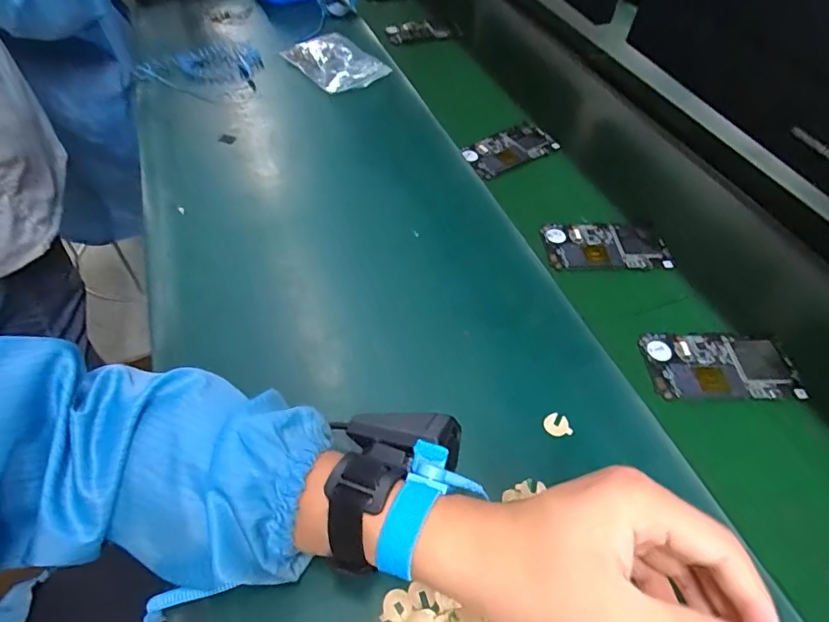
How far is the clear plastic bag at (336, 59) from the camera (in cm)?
71.0
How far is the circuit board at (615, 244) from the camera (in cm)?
51.8
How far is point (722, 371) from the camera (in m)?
0.424
